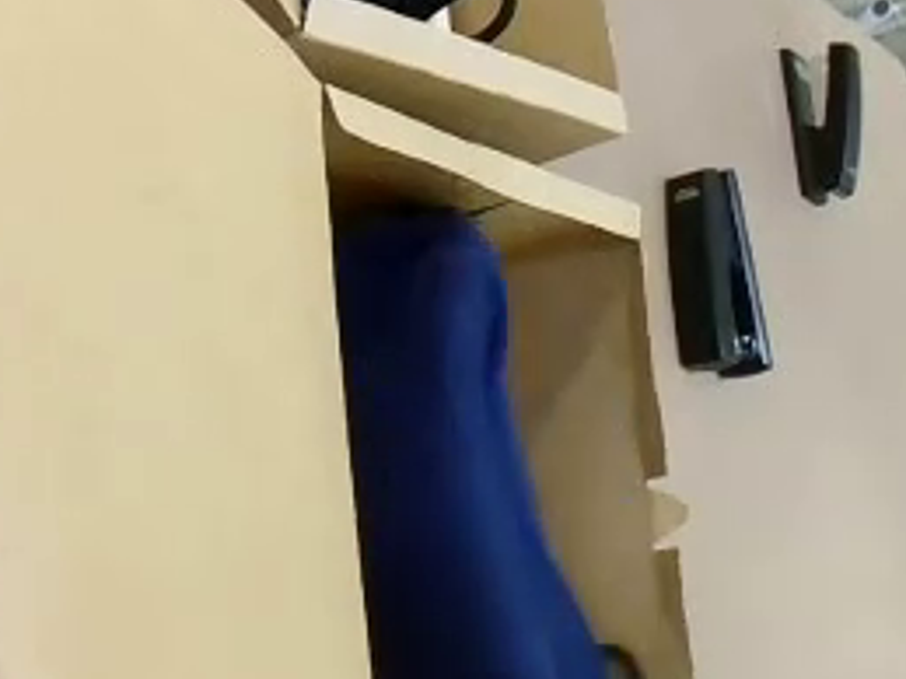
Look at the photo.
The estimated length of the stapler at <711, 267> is 12.0 cm.
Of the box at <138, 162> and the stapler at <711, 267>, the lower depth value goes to the box.
